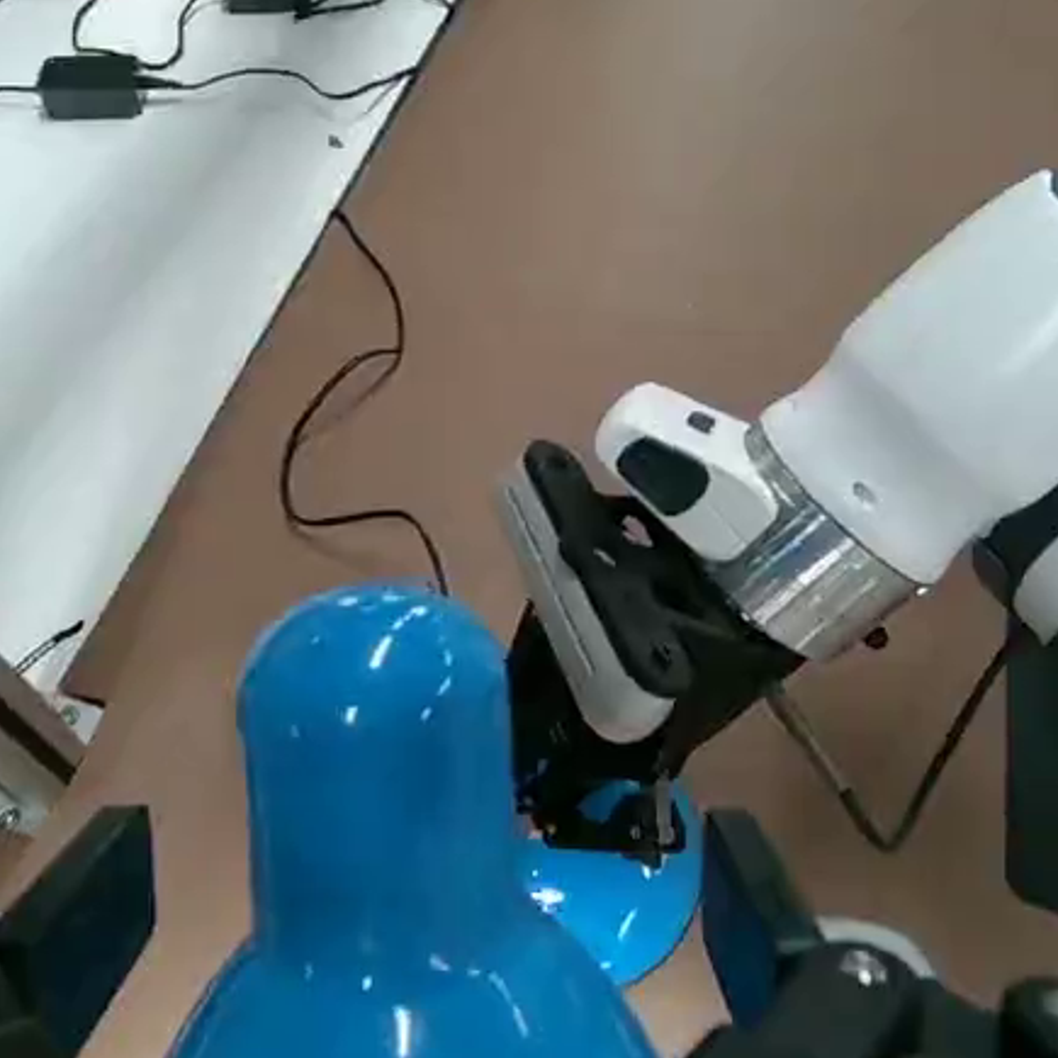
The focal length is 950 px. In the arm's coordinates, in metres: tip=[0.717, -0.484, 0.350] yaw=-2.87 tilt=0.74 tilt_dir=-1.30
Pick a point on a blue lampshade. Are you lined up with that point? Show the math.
Blue lampshade: pixel (395, 893)
Going straight down, the gripper lands at: (433, 822)
Gap right in the image ≈ -0.004 m
Gap up in the image ≈ -0.014 m
Image right, in the arm's axes = (cos(yaw), sin(yaw)) = (cos(-2.87), sin(-2.87)) = (-0.963, -0.268)
Image up, in the arm's axes = (-sin(yaw), cos(yaw)) = (0.268, -0.963)
Move = gap right × image right + gap up × image up = -0.004 × (-0.963, -0.268) + (-0.014) × (0.268, -0.963) = (0.000, 0.015) m
Goal = tip + move = (0.717, -0.484) + (0.000, 0.015) = (0.717, -0.469) m
Distance to move = √(0.000² + 0.015²) = 0.015 m
Lined up (within 0.02 m)? 0.015 < 0.02, so yes
